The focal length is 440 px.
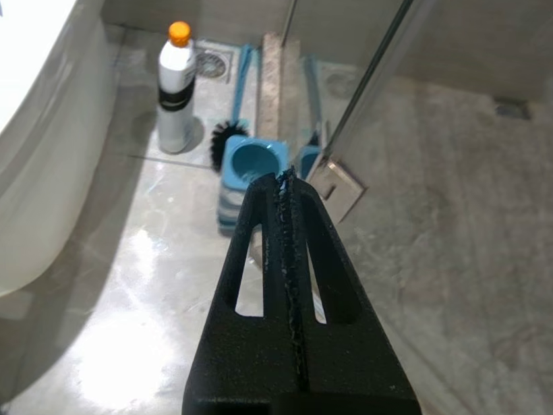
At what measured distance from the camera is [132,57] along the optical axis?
3.054 ft

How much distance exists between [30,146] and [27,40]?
106 millimetres

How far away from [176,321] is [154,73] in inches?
21.19

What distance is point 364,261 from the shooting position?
792 mm

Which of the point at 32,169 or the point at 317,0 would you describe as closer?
the point at 32,169

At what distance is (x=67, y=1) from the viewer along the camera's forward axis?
0.45m

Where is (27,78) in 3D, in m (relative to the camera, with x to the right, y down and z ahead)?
(-0.240, -0.125, 0.396)

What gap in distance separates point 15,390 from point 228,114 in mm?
634

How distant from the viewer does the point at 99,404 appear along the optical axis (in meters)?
0.61

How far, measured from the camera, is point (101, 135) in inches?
32.48

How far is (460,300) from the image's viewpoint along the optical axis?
788mm

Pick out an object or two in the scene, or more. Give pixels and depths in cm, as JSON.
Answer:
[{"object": "floor drain", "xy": [210, 65], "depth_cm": 97.0}]

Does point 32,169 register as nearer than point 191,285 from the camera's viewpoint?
Yes

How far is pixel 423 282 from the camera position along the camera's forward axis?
794 mm

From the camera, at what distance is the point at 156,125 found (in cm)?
87.0

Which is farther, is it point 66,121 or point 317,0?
point 317,0

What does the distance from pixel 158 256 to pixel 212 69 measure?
0.46 metres

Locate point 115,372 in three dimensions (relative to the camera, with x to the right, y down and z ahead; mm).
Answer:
(-248, 253, 643)
